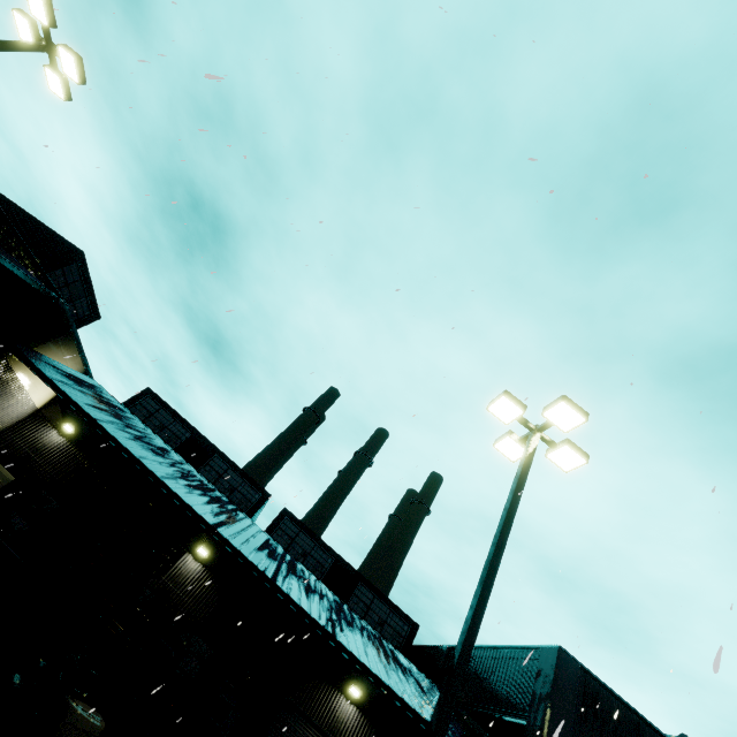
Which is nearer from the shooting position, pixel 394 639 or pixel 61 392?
pixel 61 392

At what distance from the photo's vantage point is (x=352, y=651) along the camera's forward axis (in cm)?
1297

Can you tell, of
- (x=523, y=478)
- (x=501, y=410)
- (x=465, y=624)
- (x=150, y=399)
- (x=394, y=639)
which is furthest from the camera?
(x=150, y=399)

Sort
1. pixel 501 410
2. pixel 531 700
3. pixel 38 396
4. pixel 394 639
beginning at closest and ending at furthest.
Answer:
pixel 501 410 → pixel 531 700 → pixel 38 396 → pixel 394 639

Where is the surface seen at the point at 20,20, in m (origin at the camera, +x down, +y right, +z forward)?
(-9.64, -9.64, 10.20)

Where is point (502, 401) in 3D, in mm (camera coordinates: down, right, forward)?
(779, 3186, 8750)

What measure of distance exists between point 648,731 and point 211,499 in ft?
63.6

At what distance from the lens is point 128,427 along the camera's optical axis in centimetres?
1670

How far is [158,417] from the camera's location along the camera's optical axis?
77.7ft

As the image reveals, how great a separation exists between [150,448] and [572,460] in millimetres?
16533

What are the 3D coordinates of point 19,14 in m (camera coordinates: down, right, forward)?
(-9.70, -9.57, 10.09)

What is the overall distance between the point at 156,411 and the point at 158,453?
324 inches

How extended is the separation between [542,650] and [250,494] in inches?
668

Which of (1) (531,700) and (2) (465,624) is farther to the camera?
(1) (531,700)

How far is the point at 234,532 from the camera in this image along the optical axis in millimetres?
14789

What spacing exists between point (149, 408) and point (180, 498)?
1298cm

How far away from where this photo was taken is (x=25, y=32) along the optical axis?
10.4 metres

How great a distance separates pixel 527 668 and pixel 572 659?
192cm

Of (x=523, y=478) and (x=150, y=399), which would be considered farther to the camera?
(x=150, y=399)

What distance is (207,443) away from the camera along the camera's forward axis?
77.9 feet

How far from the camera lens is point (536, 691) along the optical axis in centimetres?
1355

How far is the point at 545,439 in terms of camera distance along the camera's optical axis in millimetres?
8742

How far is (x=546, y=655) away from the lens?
14242mm
